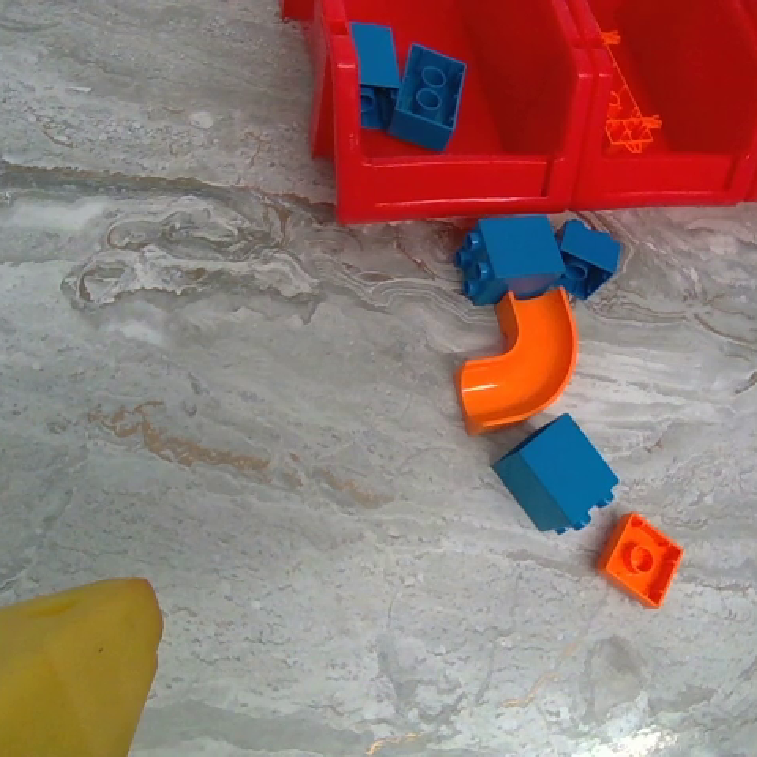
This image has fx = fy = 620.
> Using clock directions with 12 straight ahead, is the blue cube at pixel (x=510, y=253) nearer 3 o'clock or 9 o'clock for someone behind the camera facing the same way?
3 o'clock.
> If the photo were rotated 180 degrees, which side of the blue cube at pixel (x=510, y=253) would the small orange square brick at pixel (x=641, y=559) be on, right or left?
Left.
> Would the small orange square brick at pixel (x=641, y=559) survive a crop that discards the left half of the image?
Yes.
